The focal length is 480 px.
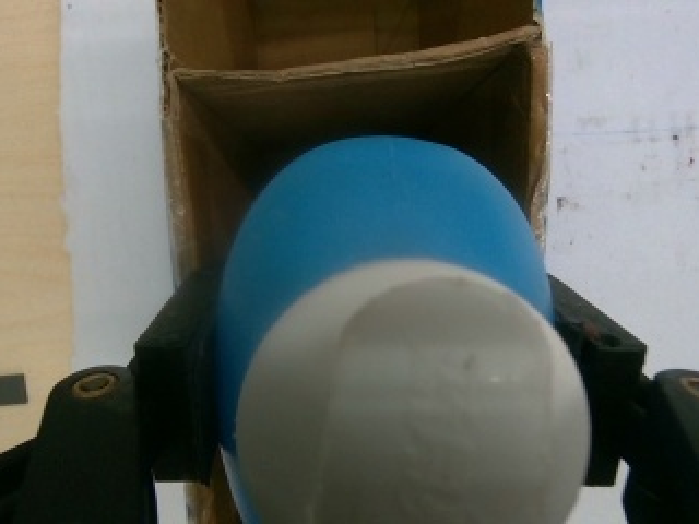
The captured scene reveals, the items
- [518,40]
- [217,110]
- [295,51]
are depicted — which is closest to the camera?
[518,40]

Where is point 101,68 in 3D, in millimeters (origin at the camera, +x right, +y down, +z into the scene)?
(-155, -121, 285)

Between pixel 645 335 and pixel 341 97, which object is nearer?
pixel 341 97

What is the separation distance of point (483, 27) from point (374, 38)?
127 mm

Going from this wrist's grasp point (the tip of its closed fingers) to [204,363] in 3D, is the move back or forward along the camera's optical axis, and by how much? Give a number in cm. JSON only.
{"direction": "back", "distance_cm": 3.9}

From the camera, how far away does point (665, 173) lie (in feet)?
0.961

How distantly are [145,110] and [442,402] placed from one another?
0.291 meters

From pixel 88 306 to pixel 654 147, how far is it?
363 millimetres

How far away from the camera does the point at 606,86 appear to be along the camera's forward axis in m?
0.289

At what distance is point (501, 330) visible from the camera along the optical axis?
0.059 metres

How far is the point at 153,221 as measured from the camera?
0.291m

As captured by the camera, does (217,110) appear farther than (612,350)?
Yes

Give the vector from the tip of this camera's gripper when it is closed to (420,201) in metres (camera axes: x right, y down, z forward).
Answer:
(0.008, -0.017, -0.041)

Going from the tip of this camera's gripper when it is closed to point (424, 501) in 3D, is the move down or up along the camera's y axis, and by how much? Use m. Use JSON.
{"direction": "down", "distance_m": 0.019}

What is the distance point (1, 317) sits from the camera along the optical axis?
30.9cm

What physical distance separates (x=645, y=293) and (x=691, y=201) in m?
0.060

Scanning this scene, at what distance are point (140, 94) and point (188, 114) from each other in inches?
7.41

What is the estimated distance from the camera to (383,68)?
12.4cm

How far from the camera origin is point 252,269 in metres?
0.075

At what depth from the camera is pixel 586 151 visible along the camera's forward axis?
291mm

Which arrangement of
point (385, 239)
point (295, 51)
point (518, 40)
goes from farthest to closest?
point (295, 51) → point (518, 40) → point (385, 239)

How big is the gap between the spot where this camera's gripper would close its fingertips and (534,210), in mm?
53

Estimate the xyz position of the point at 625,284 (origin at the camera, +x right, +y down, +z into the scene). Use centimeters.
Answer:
(16.7, 1.4, 29.7)

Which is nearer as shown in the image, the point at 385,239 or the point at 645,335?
the point at 385,239

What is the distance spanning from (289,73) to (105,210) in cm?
21.7

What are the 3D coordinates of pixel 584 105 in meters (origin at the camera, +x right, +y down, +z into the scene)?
(0.139, -0.093, 0.289)

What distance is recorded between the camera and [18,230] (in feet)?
1.000
